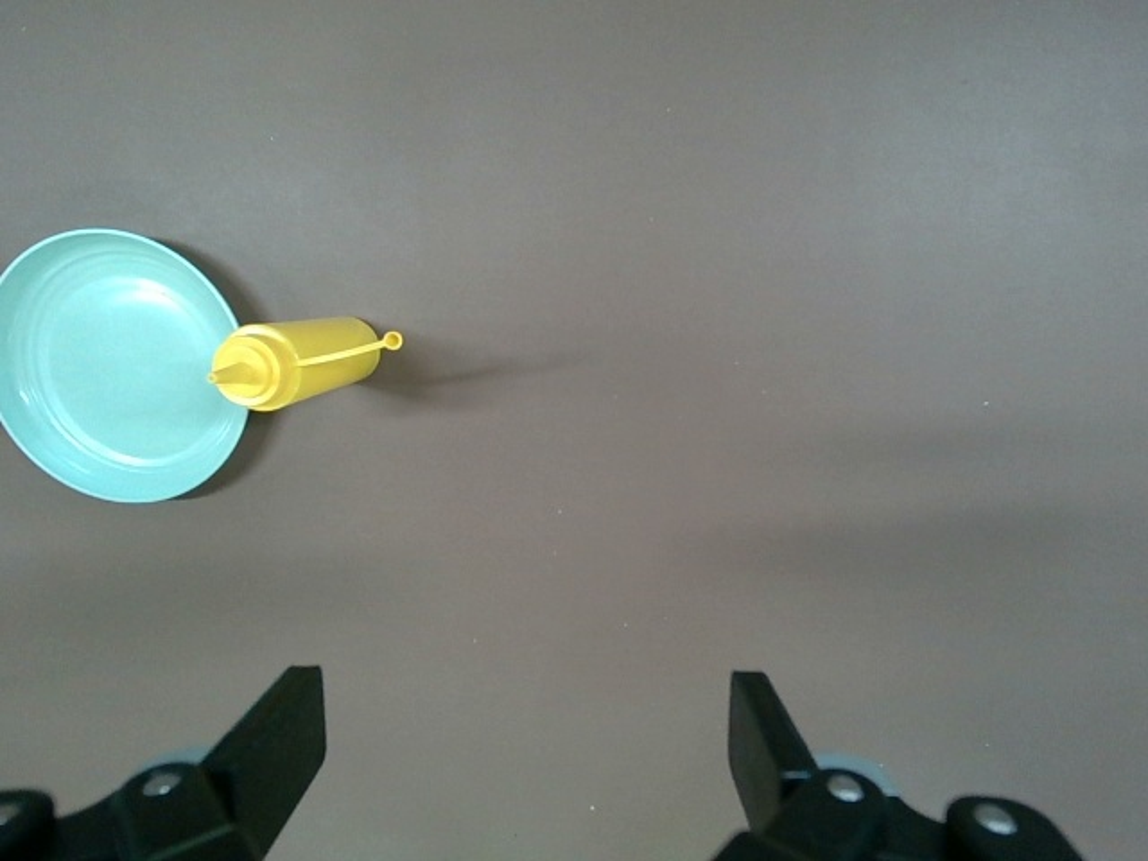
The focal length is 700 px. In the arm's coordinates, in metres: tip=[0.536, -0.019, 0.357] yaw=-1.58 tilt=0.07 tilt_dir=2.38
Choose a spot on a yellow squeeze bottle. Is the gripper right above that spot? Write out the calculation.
Yellow squeeze bottle: at (269, 366)
Where the gripper would land: (583, 432)
Offset right in the image ≈ -0.164 m
Offset up in the image ≈ 0.060 m
Image right, in the arm's axes = (cos(yaw), sin(yaw)) = (cos(-1.58), sin(-1.58)) = (-0.009, -1.000)
Image up, in the arm's axes = (-sin(yaw), cos(yaw)) = (1.000, -0.009)
Move = offset right * image right + offset up * image up = -0.164 * (-0.009, -1.000) + 0.060 * (1.000, -0.009) = (0.061, 0.163) m
Target = tip + move = (0.536, -0.019) + (0.061, 0.163) = (0.597, 0.144) m
Length of the move = sqrt(0.061^2 + 0.163^2) = 0.174 m
Lined up (within 0.02 m)? 0.174 >= 0.02, so no
